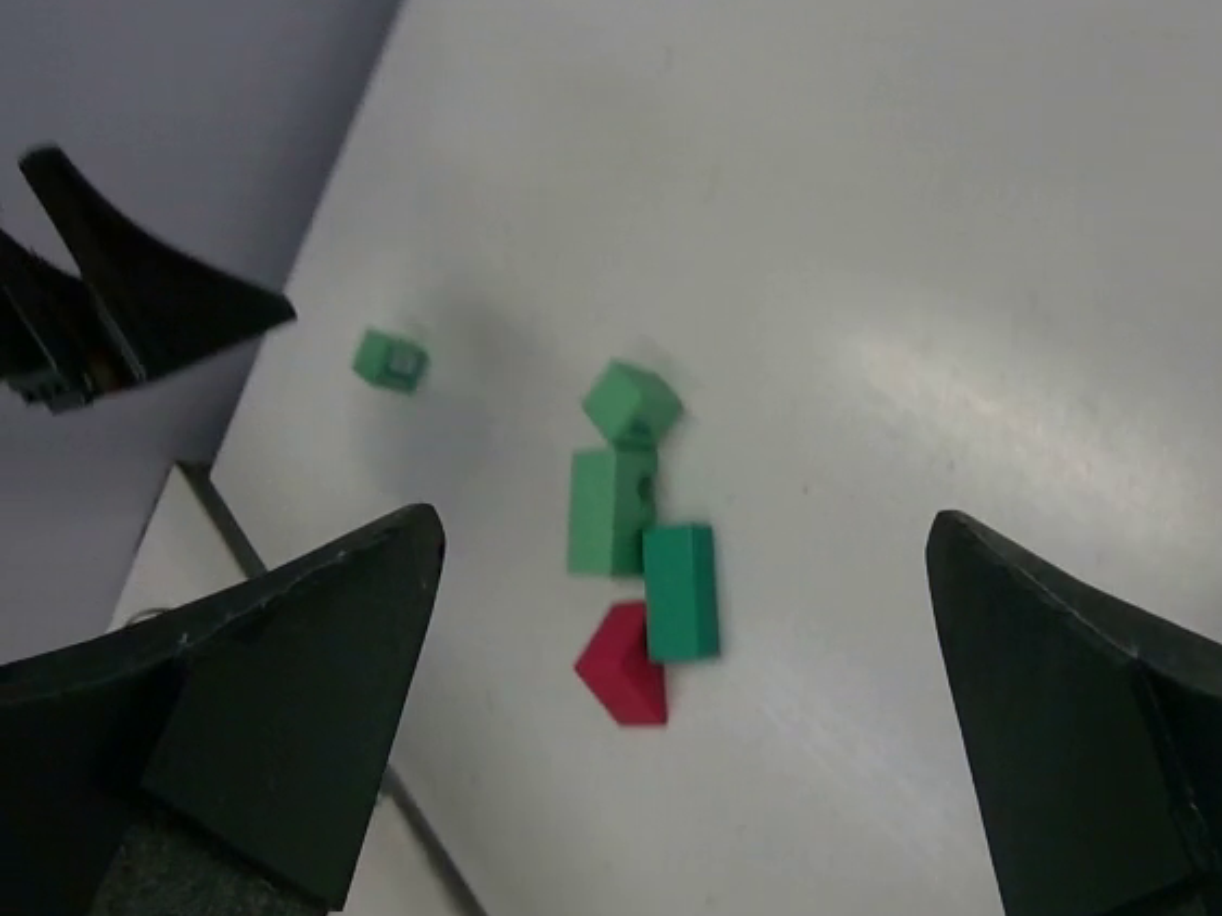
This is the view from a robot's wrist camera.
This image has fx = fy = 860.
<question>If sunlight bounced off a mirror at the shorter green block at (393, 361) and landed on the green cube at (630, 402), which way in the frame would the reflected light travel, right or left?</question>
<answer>Right.</answer>
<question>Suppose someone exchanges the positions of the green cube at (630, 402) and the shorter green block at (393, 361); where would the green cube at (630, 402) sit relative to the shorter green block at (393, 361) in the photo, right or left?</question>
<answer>Left.</answer>
